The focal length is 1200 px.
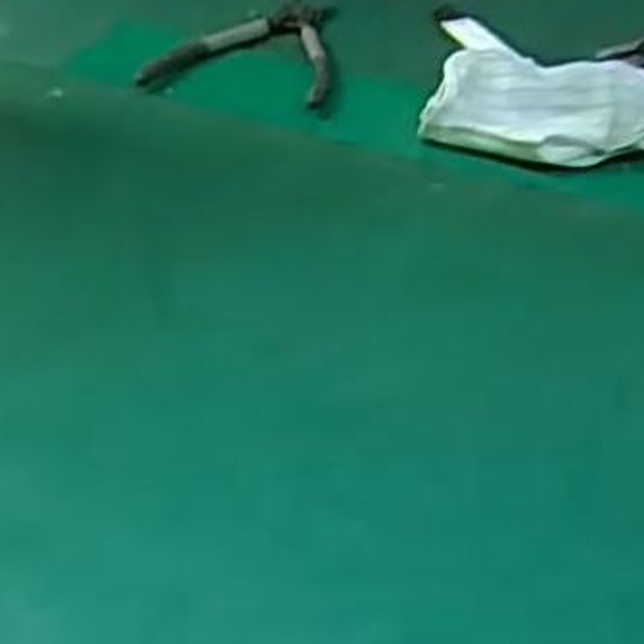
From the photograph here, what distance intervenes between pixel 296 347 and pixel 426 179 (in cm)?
14.1

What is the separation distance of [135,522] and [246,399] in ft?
0.24

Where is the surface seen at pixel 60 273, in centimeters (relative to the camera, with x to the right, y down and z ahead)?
(-11.8, -2.2, 54.2)

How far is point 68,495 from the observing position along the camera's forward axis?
0.44 meters

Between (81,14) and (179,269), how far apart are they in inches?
10.14

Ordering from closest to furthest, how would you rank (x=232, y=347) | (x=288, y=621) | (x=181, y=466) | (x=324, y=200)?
(x=288, y=621) < (x=181, y=466) < (x=232, y=347) < (x=324, y=200)

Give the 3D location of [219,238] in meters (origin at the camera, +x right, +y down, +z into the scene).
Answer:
(-0.048, -0.039, 0.566)

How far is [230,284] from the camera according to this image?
531mm

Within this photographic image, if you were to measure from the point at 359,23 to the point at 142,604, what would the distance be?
0.47m

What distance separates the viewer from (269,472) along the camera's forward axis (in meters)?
0.44

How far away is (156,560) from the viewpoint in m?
0.41

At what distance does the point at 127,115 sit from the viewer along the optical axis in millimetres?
652

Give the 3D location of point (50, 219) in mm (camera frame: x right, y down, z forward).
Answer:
(-130, -49, 580)

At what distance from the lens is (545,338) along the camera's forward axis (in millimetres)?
490

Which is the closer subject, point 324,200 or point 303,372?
point 303,372

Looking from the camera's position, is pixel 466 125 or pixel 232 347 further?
pixel 466 125

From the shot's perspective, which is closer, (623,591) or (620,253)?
(623,591)

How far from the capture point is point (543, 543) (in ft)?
1.35

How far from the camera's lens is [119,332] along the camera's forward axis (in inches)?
19.95

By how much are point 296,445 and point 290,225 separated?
0.503 feet

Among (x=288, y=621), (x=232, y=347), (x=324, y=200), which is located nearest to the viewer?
(x=288, y=621)

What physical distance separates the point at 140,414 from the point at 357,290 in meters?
0.11

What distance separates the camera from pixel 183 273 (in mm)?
538
